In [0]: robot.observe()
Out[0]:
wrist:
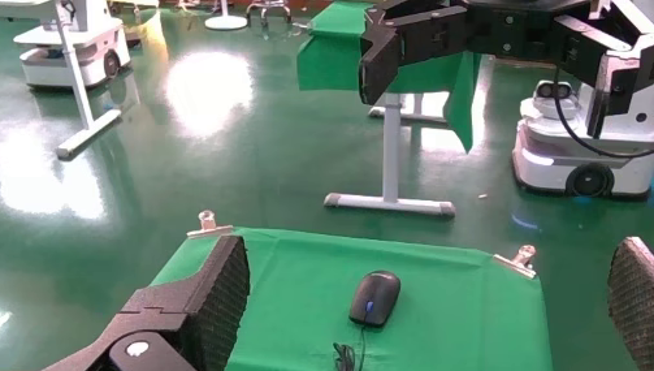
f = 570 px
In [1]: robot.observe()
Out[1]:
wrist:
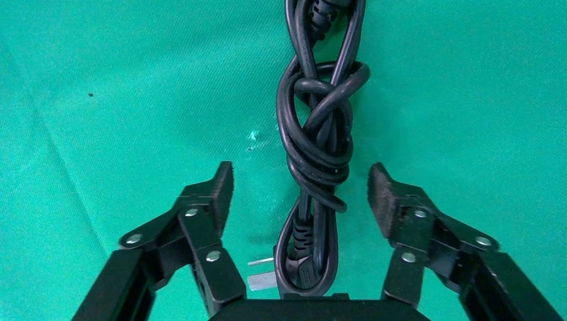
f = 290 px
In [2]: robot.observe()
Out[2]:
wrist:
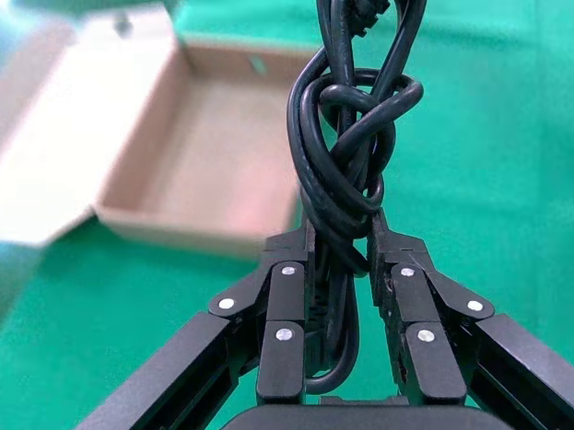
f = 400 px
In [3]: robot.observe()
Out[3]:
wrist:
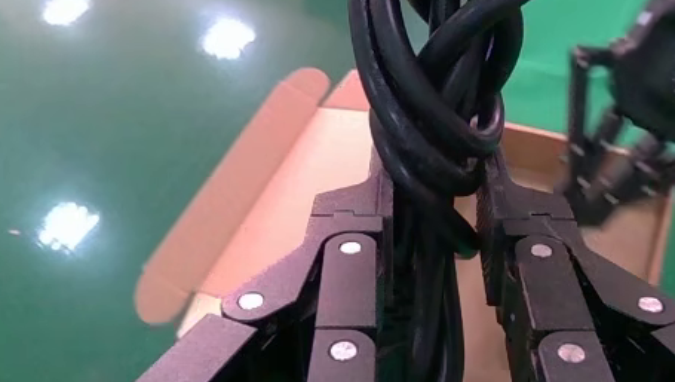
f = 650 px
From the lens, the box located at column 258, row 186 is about 0.6 m away.
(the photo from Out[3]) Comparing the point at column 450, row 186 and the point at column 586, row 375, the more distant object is the point at column 450, row 186.
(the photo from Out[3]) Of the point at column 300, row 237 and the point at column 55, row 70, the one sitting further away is the point at column 55, row 70.
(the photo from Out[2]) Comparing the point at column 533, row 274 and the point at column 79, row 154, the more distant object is the point at column 79, row 154.
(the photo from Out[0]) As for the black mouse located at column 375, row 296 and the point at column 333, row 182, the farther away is the point at column 333, row 182.
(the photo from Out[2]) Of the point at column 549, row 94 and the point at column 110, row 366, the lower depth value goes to the point at column 110, row 366.
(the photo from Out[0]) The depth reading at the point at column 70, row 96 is 3.7 m.
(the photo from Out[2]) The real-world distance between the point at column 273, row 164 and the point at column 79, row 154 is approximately 0.2 m.
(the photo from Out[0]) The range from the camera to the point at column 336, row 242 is 0.9 m.
